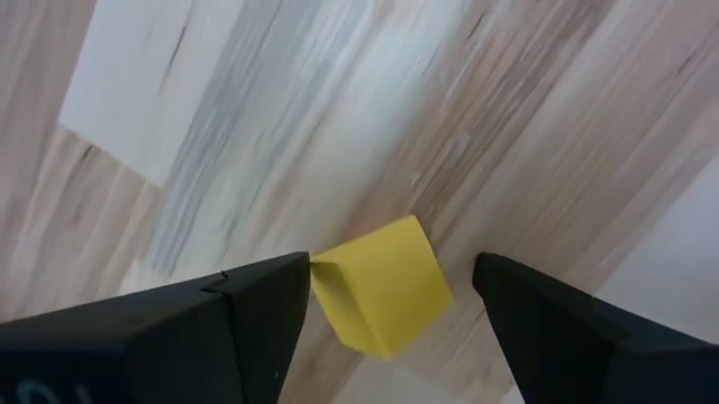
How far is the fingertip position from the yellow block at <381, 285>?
7 millimeters
